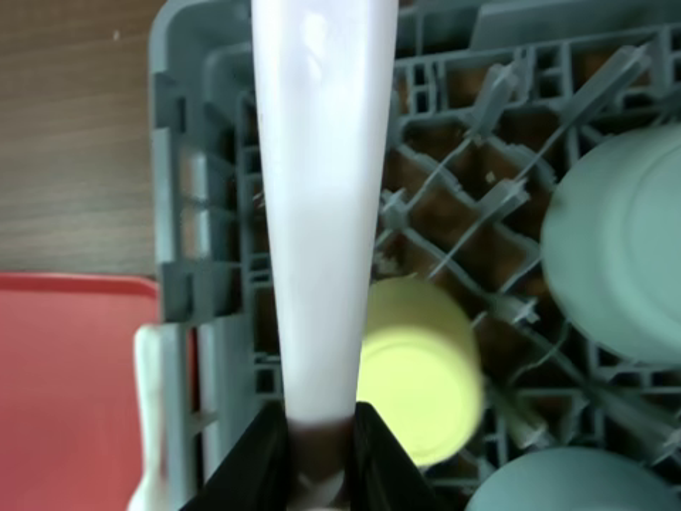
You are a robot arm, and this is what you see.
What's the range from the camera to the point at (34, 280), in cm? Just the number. 33.5
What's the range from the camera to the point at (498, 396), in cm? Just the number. 25.8
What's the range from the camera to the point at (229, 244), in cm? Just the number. 28.9
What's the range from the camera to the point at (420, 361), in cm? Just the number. 17.5
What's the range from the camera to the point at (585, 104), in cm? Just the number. 24.8
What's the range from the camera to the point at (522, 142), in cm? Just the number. 28.4
